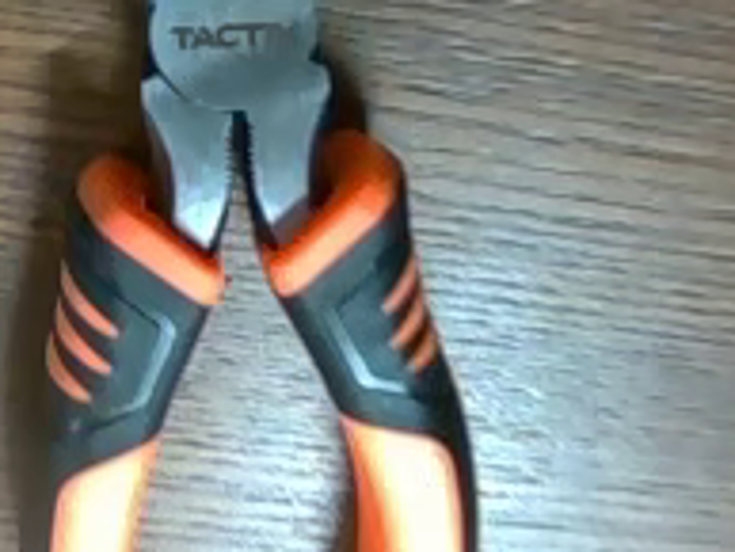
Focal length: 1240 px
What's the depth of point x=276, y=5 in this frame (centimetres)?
Approx. 11.6 centimetres
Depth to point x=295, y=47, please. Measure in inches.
Approx. 4.7 inches
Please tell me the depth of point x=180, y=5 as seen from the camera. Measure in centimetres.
Approx. 11.4 centimetres
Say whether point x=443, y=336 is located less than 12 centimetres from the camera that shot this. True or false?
False
